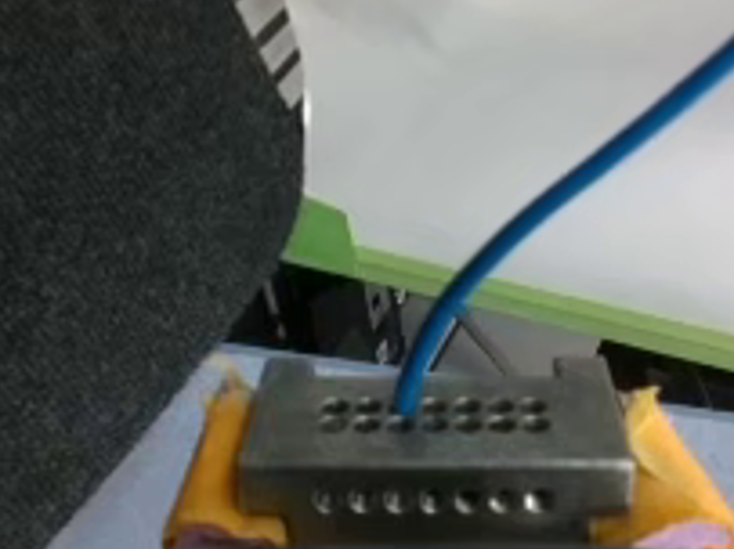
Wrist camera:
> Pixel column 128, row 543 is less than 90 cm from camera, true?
yes
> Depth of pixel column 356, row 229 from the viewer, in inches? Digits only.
21.7
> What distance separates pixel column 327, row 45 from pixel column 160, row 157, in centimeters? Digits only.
9.2
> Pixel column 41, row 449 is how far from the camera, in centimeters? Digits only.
44.8
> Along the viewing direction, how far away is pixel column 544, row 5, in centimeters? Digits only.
40.4
